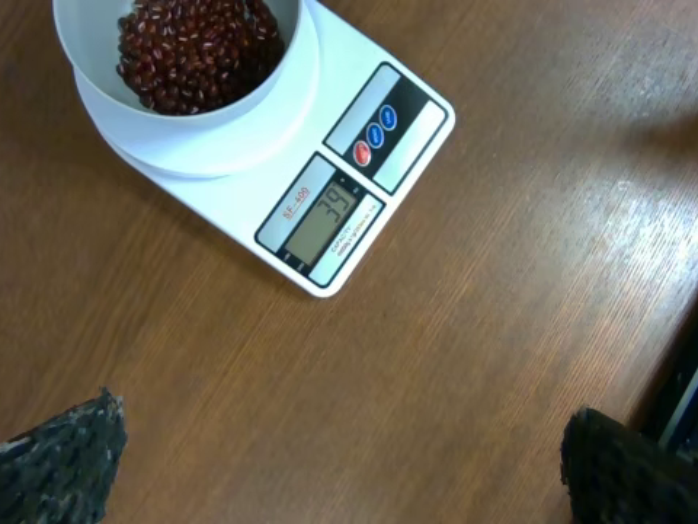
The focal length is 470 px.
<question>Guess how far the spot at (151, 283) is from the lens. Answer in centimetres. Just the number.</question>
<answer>31</answer>
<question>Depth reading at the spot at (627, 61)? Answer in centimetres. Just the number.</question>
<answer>34</answer>
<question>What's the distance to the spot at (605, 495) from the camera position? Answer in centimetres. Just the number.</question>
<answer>8</answer>
